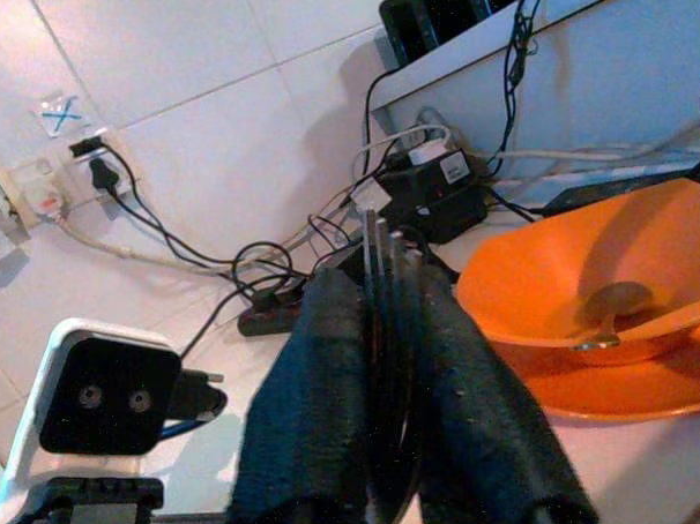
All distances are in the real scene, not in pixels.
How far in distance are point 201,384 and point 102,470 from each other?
1.94 inches

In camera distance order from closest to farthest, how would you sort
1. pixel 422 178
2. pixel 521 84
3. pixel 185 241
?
pixel 521 84, pixel 422 178, pixel 185 241

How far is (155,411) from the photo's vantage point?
0.184m

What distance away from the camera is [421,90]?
28.31 inches

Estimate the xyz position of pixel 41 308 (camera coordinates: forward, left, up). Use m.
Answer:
(0.638, 0.430, -0.066)

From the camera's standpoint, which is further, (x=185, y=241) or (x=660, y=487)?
(x=185, y=241)

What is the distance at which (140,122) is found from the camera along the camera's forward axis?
0.678 m

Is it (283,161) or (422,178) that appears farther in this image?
(283,161)

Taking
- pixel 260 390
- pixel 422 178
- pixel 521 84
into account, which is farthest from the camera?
pixel 422 178

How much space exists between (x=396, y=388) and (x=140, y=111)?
72.5 cm

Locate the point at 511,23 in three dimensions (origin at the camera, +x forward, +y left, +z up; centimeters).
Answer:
(50.1, -17.6, 26.0)

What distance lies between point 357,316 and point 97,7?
77.5cm

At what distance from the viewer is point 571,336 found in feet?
1.058

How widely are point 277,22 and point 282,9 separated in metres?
0.023

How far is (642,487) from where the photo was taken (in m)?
0.215

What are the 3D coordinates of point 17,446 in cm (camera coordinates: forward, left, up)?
(16.6, 12.0, -6.7)

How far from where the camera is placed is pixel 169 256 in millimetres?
706

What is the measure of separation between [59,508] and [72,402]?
0.113ft

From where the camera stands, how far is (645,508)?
0.679 feet

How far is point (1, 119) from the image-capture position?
0.607m

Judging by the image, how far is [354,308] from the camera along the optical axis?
0.075 metres

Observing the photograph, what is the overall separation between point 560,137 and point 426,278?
521 mm

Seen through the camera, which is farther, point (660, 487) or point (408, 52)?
point (408, 52)
